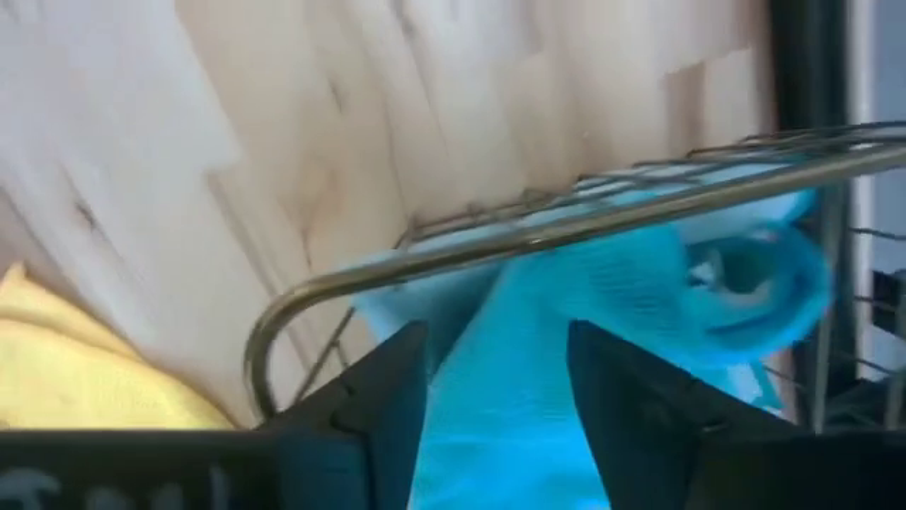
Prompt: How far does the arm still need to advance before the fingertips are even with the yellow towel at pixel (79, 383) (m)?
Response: approximately 0.076 m

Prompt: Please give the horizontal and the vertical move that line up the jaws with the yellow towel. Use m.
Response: left: 0.181 m and down: 0.070 m

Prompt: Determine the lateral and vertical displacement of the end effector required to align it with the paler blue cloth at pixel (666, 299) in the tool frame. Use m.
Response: right: 0.046 m and up: 0.002 m

